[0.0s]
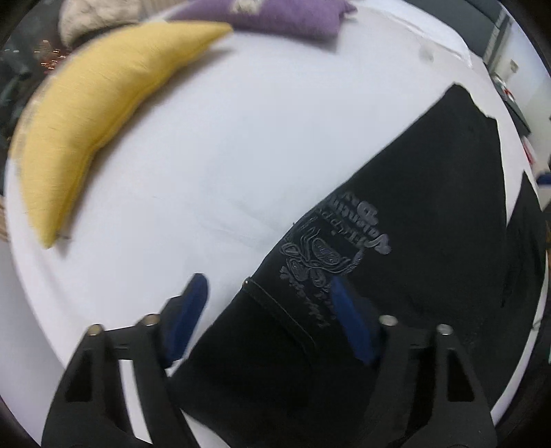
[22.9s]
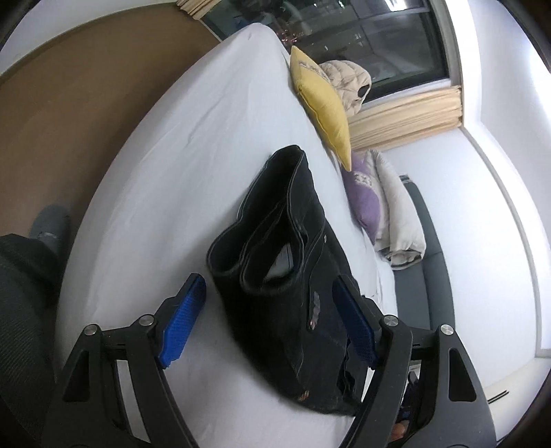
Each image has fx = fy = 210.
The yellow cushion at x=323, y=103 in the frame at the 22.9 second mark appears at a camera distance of 575mm.
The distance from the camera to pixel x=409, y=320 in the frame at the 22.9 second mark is 1604mm.
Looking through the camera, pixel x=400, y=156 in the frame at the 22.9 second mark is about 2390mm away.
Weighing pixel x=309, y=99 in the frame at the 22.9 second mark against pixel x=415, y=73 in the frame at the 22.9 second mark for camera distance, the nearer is pixel x=309, y=99 in the frame at the 22.9 second mark.
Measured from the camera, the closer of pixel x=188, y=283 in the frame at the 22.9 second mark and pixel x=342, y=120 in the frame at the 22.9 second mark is pixel x=188, y=283 in the frame at the 22.9 second mark.
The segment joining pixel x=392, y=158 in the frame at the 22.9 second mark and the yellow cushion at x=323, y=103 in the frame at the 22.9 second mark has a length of 2441mm.
